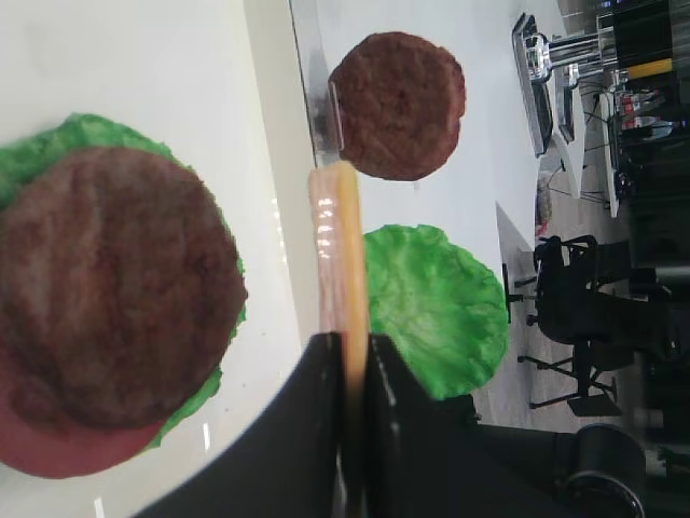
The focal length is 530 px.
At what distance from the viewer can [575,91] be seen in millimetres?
1693

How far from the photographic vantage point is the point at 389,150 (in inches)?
12.42

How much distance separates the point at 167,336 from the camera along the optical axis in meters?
0.18

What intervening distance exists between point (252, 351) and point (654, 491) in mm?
365

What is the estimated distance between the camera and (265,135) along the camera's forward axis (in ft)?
0.95

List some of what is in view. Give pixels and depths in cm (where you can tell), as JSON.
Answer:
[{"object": "patty", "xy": [109, 285], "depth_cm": 15.8}, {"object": "cheese", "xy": [336, 243]}]

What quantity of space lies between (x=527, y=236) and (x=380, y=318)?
2.624 ft

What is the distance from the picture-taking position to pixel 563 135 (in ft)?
4.92

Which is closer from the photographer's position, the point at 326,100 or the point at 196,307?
the point at 196,307

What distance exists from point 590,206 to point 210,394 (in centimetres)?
395.1

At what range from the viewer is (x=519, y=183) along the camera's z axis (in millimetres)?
1017

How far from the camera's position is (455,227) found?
0.56 meters

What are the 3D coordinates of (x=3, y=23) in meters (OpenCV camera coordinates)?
(-0.117, -0.072, 0.181)

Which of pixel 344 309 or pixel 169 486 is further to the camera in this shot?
pixel 169 486

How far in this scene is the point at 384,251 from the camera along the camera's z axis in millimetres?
337

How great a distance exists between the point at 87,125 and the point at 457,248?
0.688 feet

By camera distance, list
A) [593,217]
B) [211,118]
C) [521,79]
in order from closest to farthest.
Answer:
[211,118], [521,79], [593,217]

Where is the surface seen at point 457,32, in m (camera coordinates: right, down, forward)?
(0.127, -0.231, 0.604)
